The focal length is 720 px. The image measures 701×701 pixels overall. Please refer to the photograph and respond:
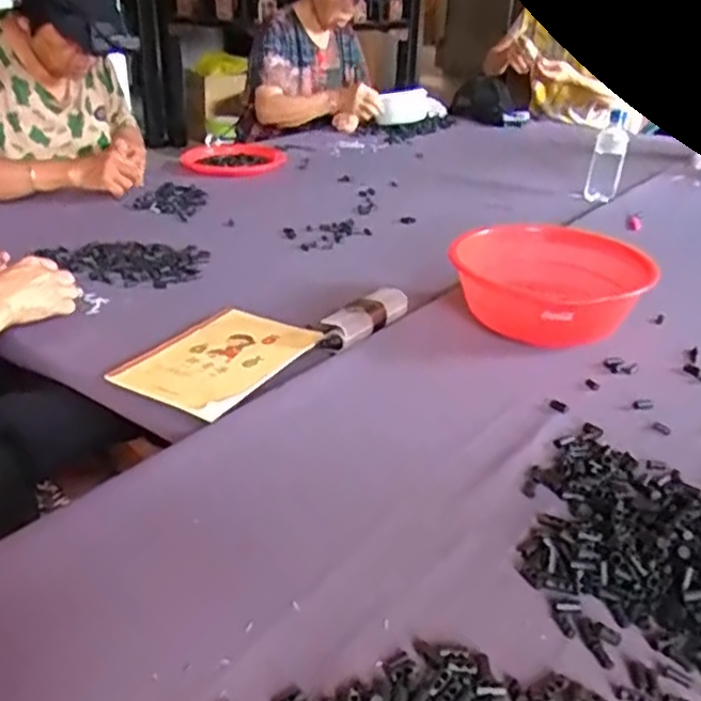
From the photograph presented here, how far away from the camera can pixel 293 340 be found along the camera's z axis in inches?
34.61

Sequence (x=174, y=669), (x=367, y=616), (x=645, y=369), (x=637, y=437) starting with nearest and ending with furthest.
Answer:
(x=174, y=669) → (x=367, y=616) → (x=637, y=437) → (x=645, y=369)

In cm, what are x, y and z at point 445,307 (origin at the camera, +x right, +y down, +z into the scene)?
(12.4, -5.7, 94.1)

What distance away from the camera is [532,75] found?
7.602ft

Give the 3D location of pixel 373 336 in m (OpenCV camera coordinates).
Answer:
(0.027, -0.017, 0.854)

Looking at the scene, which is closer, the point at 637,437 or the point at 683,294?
the point at 637,437

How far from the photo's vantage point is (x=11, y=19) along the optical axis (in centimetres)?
141.3

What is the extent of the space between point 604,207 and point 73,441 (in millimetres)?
1140

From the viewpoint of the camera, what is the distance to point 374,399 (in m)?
0.727

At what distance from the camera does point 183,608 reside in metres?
0.475

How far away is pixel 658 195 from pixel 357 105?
866 millimetres

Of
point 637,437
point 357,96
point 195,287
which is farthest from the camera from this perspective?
point 357,96

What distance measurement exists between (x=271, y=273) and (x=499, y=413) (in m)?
0.524

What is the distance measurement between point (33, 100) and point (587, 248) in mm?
1181

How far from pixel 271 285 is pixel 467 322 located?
1.121 ft

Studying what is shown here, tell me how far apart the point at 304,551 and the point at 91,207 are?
40.19 inches

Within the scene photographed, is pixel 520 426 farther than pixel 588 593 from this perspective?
Yes

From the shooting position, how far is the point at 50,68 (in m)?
1.416

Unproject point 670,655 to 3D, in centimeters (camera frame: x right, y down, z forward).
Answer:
(20.9, 19.9, 46.6)

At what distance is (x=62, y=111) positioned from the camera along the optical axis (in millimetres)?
1563

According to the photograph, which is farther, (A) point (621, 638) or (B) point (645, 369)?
(B) point (645, 369)

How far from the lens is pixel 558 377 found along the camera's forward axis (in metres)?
0.789

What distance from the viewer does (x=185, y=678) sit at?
0.433 meters
